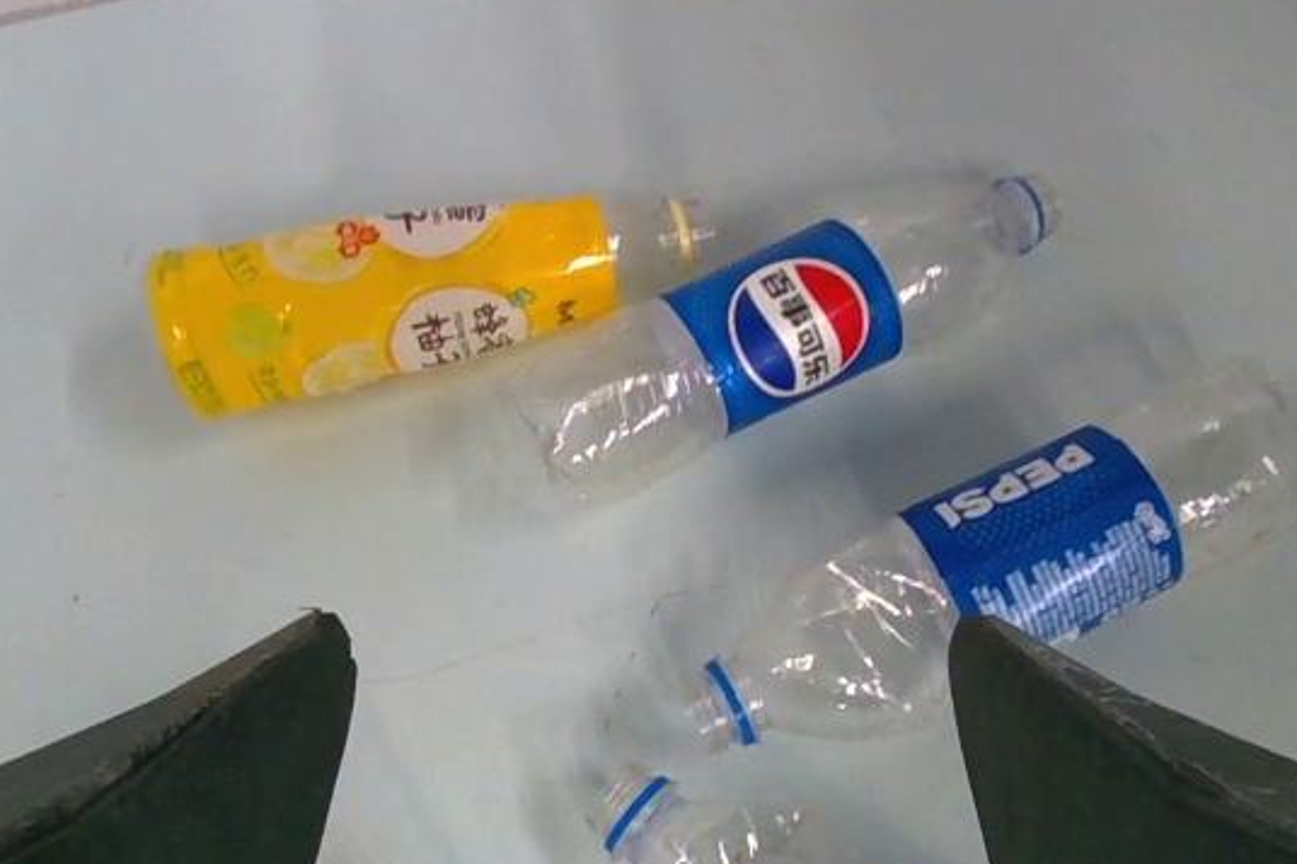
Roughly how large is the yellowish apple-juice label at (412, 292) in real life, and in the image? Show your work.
True size ≈ 16.7 cm
Opposite edges: (160, 340), (609, 256)
Size in the image = √((609 − 160)² + (340 − 256)²) = 457 px
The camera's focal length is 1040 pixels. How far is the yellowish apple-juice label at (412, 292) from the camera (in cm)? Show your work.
Distance from the camera = focal length × true size ÷ size in the image = 1040 × 16.7 ÷ 457 = 38.0 cm
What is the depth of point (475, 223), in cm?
38.8
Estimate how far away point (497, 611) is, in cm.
39.3
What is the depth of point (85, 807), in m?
0.088
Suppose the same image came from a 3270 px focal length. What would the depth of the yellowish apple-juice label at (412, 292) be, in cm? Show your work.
Distance from the camera = focal length × true size ÷ size in the image = 3270 × 16.7 ÷ 457 = 119.5 cm
